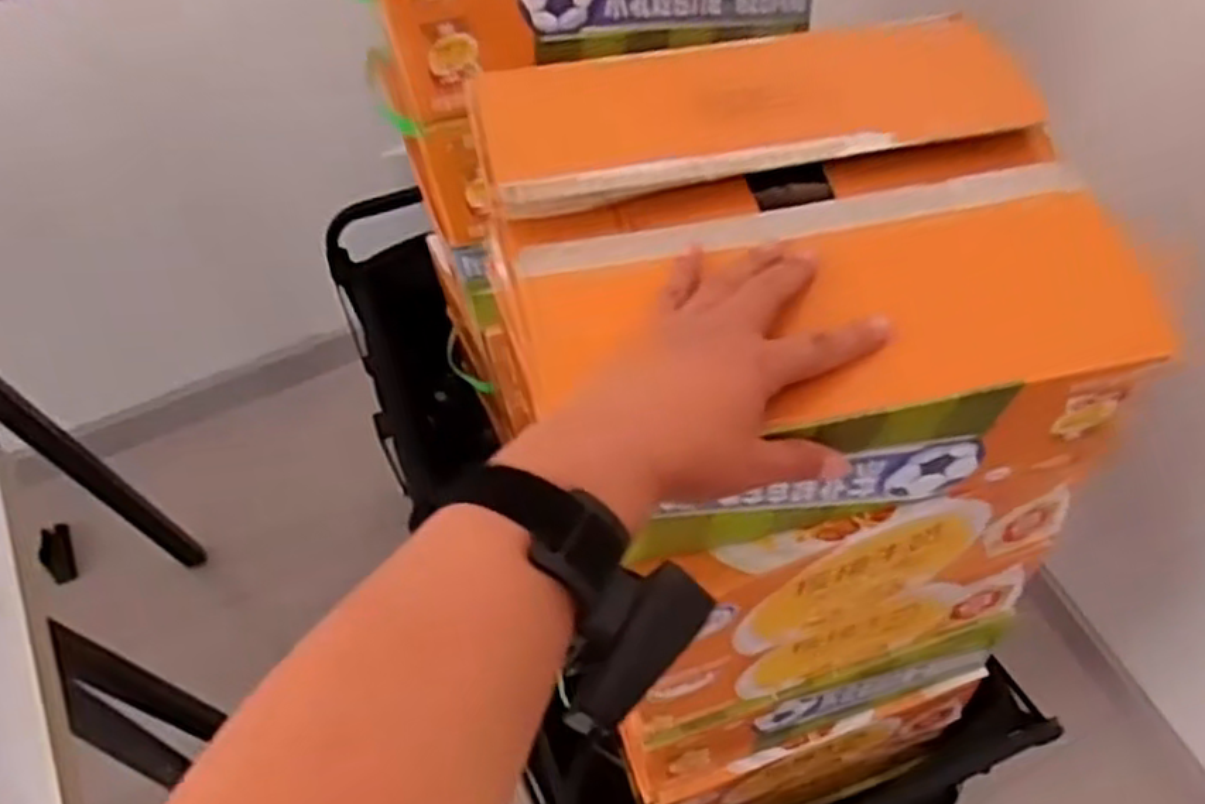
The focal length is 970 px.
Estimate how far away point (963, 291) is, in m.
0.475
